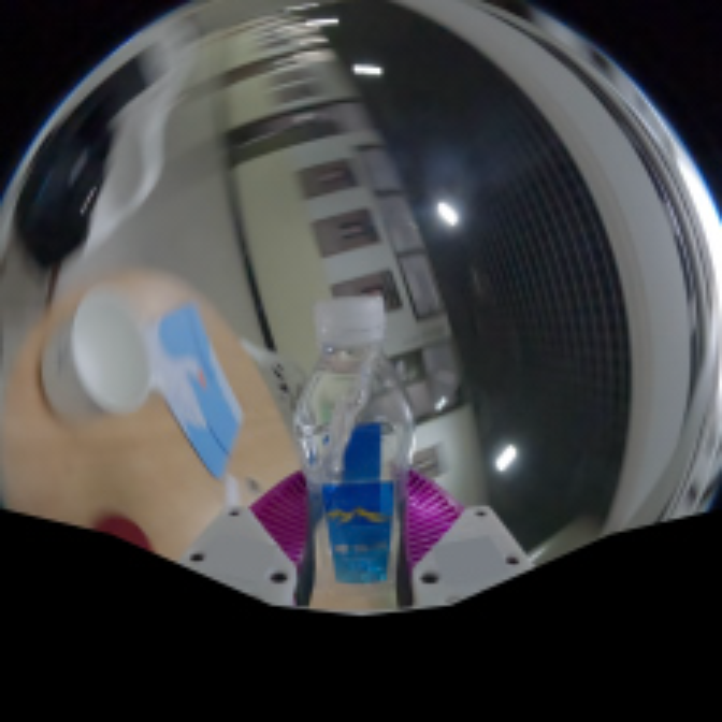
[request] How far back from the lens is pixel <243, 211>, in m?
[reply] 3.32
[request] closer to camera: pixel <217, 404> or pixel <230, 149>?
[reply] pixel <217, 404>
[request] what depth is pixel <530, 404> at
In m, please.
[reply] 2.34
